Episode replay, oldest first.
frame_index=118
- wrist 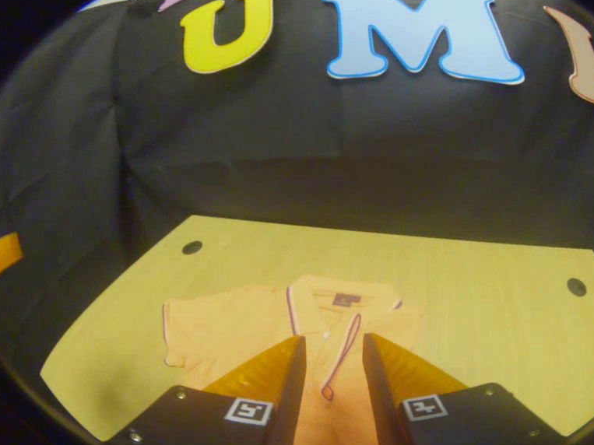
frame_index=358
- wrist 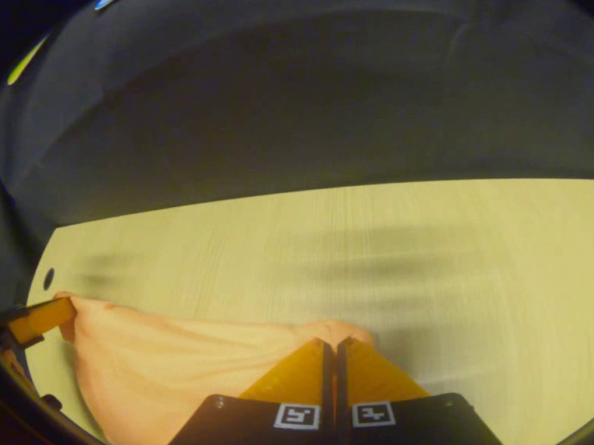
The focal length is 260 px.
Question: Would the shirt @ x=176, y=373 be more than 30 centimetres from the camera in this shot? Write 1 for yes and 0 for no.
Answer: 0

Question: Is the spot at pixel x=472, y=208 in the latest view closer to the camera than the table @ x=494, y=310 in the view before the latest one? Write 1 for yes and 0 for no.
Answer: 1

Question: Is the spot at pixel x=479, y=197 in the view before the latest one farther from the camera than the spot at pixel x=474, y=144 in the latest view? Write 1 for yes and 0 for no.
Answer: 1

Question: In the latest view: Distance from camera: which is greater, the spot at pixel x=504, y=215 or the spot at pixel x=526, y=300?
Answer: the spot at pixel x=504, y=215

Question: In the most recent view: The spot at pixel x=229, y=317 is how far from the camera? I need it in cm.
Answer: 17.0 centimetres

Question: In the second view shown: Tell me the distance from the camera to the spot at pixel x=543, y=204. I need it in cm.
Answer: 15.7 centimetres

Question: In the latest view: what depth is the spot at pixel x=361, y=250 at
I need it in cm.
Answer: 18.4 centimetres

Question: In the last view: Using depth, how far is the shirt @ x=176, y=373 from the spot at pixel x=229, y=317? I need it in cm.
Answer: 7.2 centimetres

